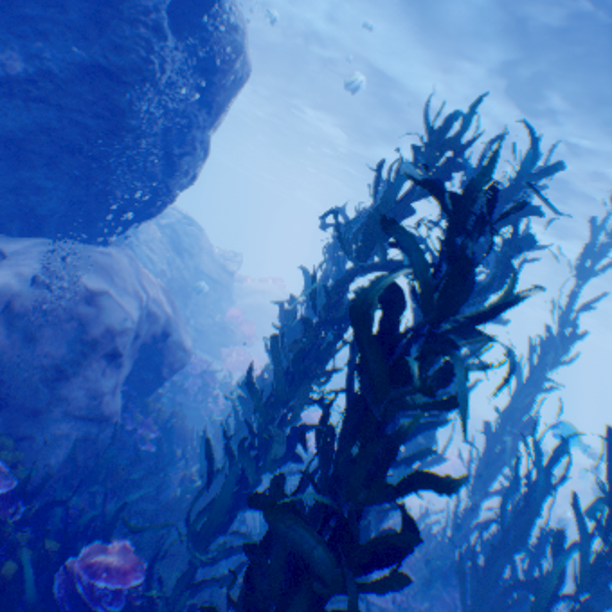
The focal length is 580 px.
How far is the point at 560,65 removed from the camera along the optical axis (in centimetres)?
1473

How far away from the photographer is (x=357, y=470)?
3.62 meters

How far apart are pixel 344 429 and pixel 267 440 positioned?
6.61 ft

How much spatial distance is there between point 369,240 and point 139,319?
191 inches

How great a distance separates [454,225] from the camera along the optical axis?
3.29 metres

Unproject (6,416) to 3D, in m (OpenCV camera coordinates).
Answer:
(-3.67, 1.27, 7.38)

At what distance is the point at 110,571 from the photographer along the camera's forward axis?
5759mm

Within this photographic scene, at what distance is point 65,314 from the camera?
25.0 ft

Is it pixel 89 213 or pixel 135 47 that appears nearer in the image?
pixel 135 47

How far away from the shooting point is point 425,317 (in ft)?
11.2

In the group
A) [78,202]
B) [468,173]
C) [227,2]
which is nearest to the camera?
[468,173]

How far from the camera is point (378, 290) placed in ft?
11.2

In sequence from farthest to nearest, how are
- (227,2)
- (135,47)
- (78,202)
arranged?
1. (78,202)
2. (227,2)
3. (135,47)

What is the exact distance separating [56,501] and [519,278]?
47118 mm

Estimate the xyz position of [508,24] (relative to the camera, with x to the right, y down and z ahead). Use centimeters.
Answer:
(530, -737, 1399)

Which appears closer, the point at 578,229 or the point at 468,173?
the point at 468,173

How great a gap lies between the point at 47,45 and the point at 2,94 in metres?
0.94

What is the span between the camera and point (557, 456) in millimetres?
6688

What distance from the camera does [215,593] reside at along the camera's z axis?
22.0 feet

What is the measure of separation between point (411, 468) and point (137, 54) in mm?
7002

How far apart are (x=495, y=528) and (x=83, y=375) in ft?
22.3

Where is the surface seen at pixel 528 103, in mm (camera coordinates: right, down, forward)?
(7167, -6584, 17754)

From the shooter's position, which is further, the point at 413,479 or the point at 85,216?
the point at 85,216
